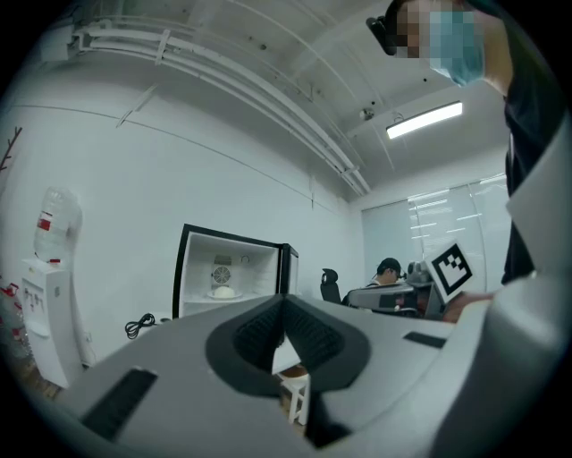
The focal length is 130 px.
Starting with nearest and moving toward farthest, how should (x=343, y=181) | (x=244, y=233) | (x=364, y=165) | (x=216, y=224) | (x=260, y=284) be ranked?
(x=260, y=284)
(x=216, y=224)
(x=244, y=233)
(x=364, y=165)
(x=343, y=181)

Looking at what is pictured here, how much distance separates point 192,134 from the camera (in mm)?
1002

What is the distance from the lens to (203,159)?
1063mm

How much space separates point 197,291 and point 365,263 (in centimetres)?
275.2

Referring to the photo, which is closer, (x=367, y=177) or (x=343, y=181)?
(x=367, y=177)

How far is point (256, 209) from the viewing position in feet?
4.491

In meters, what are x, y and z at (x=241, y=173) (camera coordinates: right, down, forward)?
(-0.446, -0.573, 1.315)

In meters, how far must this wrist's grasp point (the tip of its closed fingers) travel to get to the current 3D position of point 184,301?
0.483

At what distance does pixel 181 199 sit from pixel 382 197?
3.167 m

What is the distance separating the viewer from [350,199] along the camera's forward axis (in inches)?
116.19

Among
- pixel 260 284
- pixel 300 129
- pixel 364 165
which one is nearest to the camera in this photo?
pixel 260 284

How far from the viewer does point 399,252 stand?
76.88 inches

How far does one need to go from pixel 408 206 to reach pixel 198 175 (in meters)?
3.144

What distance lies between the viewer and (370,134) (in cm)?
201.3

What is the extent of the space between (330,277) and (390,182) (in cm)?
237.9

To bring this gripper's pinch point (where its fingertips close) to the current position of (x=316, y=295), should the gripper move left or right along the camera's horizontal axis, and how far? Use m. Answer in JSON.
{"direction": "right", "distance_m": 0.439}

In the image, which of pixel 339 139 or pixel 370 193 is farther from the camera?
pixel 370 193

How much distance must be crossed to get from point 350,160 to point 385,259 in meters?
2.165

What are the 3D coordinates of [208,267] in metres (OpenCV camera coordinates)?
(-0.366, 0.192, 0.588)

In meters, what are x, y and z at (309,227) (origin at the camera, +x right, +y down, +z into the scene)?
(0.351, -0.006, 1.875)

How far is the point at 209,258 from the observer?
601 millimetres

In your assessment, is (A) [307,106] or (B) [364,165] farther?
(B) [364,165]

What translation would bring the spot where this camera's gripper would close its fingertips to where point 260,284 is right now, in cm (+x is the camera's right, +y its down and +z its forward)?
(-13.0, 23.0, 53.8)

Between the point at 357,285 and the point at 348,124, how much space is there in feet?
9.824

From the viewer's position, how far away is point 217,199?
111.6 cm

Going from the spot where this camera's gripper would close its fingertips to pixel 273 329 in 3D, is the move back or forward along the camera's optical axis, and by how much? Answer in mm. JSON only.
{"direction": "back", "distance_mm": 27}

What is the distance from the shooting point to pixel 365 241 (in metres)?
2.498
